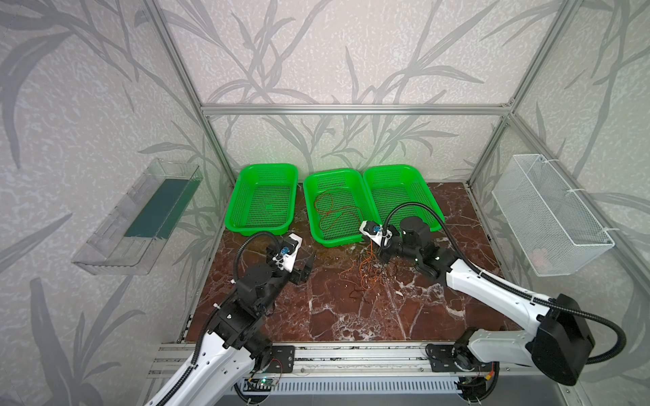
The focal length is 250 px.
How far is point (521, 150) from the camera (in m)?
0.95
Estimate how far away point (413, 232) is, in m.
0.60
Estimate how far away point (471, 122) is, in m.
1.04
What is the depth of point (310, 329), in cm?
81.1
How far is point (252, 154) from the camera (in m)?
1.15
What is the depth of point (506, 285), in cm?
48.5
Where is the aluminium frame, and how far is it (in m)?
(508, 109), 0.959 m
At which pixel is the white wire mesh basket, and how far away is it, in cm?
(553, 239), 78.1 cm
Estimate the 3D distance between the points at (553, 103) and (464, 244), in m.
0.57
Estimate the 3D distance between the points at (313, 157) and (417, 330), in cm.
82.1
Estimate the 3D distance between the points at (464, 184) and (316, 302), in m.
0.92
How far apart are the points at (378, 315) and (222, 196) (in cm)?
88.4
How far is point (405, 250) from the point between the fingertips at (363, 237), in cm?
16.3
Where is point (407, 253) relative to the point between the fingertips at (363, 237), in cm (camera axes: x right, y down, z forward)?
10.6, 2.5, -13.0
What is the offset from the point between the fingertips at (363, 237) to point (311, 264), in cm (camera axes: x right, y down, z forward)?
-14.6, 5.3, -14.0
